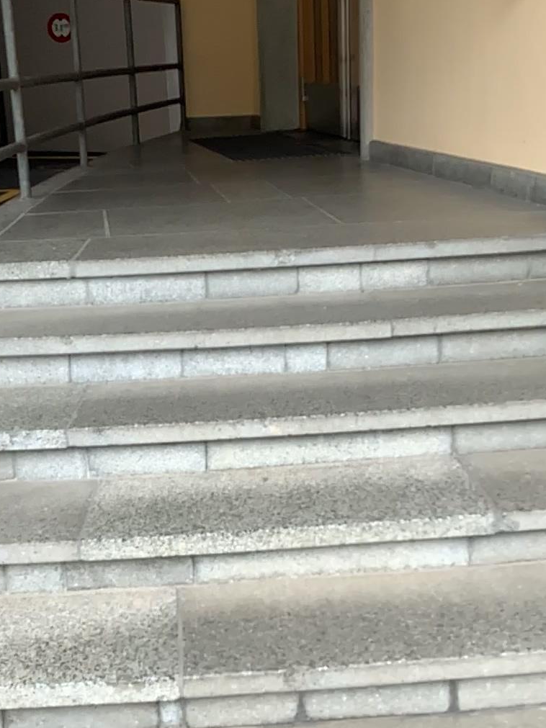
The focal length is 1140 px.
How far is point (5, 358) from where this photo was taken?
303 centimetres

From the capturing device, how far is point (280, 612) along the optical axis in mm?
2378

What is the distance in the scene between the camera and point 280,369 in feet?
9.70

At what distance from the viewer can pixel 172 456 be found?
2.74m

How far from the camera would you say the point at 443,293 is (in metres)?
3.24

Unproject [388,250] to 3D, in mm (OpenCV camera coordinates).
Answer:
(343, -337, 3379)

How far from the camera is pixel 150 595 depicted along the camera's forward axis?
244cm

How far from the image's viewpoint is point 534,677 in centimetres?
228

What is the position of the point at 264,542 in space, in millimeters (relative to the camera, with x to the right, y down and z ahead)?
(-19, 397, 2556)

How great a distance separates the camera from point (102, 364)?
3000 mm

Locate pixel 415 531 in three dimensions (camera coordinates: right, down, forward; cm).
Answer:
(32, 37, 256)

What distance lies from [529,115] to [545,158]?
195mm

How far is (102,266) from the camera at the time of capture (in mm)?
3289
